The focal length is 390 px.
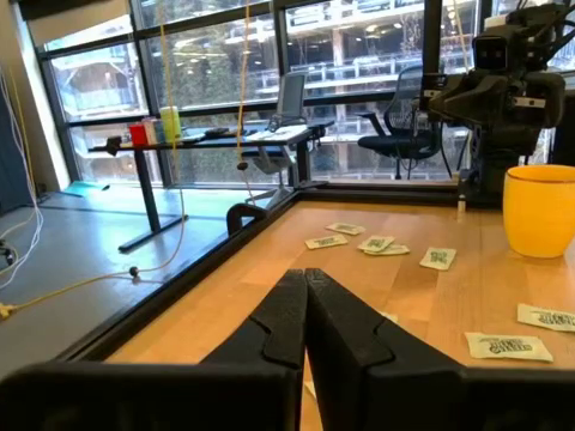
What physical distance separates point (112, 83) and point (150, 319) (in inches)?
162.71

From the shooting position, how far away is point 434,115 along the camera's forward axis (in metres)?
0.61

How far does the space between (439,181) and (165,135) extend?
1.94 meters

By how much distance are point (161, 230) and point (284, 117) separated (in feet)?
4.43

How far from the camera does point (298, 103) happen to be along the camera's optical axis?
2.88 metres

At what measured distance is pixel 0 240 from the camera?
3148mm

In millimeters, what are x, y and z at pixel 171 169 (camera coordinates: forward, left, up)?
(3815, 1161, 461)

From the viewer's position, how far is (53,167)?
4286 millimetres

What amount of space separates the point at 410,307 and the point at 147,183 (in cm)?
278.9

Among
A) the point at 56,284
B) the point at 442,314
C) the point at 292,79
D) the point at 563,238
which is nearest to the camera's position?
the point at 442,314

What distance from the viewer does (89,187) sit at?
458.3 centimetres

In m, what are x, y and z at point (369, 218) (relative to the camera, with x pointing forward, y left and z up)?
(0.707, -0.145, -0.006)

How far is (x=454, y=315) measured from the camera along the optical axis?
0.41 meters

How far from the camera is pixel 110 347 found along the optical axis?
0.39 m

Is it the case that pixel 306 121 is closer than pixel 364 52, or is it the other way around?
pixel 306 121

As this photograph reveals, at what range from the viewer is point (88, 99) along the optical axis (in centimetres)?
408.1

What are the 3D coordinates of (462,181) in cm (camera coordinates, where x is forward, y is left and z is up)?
(73.8, -32.2, 6.3)

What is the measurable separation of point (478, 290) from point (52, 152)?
4.87m

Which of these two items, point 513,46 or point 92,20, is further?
point 92,20

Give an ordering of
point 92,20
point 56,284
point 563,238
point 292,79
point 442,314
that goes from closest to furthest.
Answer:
1. point 442,314
2. point 563,238
3. point 56,284
4. point 292,79
5. point 92,20

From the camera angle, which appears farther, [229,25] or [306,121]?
[229,25]

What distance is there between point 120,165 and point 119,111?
2.032ft

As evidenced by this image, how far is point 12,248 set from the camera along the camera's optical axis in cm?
313.6
